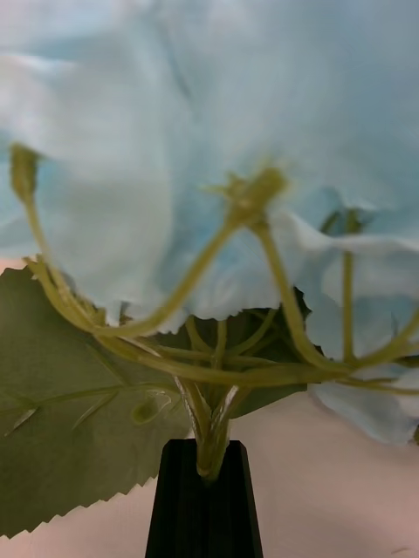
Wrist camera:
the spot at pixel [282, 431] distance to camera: 4.8 in
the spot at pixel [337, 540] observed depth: 4.8 in
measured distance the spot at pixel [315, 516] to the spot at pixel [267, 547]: 0.8 in
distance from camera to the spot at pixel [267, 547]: 4.9 in
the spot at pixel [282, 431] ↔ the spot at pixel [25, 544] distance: 4.4 in
